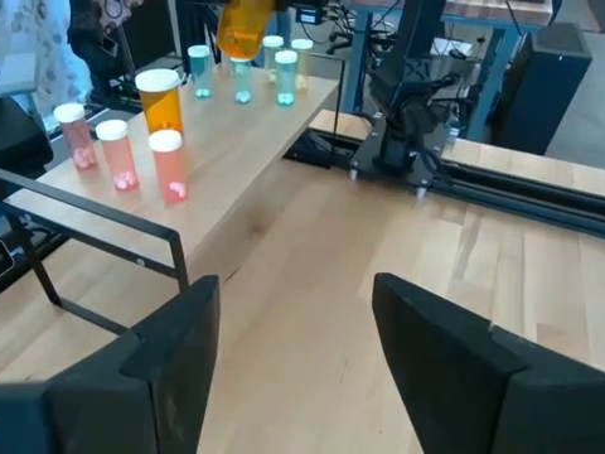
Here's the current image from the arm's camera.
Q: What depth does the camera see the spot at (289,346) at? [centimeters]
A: 42.3
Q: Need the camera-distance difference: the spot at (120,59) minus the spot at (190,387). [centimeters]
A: 71.2
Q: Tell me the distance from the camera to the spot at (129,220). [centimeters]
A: 28.8
